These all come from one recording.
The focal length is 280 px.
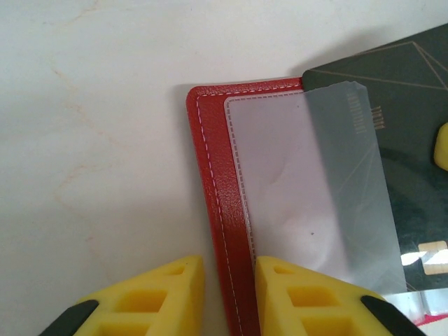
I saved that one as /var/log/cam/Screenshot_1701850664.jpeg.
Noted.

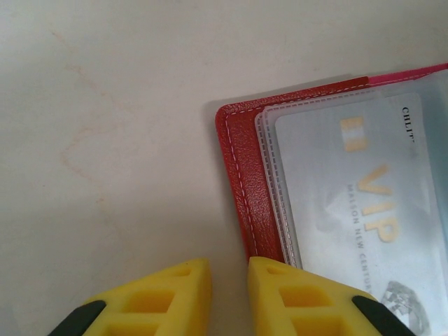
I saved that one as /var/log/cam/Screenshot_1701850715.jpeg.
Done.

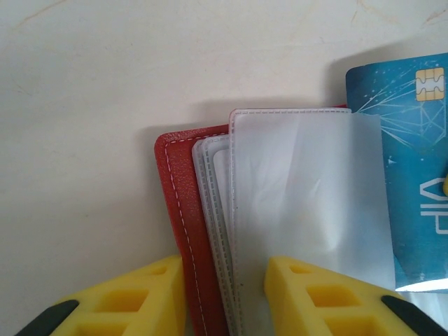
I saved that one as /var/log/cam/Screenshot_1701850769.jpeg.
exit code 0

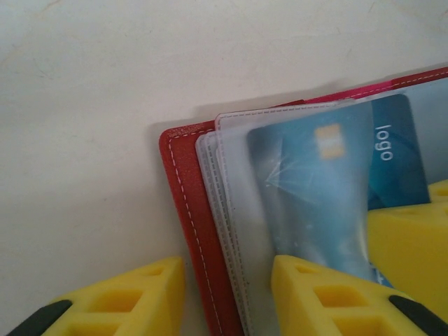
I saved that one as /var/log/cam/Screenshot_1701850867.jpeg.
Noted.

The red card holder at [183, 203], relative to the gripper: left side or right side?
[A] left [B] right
[A]
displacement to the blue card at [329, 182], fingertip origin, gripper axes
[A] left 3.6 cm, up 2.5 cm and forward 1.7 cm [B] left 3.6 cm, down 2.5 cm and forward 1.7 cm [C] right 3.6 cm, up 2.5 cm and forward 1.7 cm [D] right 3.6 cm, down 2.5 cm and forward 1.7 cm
[C]
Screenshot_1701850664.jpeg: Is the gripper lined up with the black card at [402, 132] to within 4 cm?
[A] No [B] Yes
[A]
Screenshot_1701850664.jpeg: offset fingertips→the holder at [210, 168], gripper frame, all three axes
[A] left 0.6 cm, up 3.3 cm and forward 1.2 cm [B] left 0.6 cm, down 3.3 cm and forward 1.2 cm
[A]
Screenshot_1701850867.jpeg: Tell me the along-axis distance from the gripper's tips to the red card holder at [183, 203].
0.7 cm
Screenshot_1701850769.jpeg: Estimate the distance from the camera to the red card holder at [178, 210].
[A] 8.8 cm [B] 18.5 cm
[A]
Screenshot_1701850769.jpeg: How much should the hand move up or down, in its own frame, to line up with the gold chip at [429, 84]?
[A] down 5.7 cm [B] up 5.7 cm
[B]
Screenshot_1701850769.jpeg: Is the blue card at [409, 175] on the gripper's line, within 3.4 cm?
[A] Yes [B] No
[B]
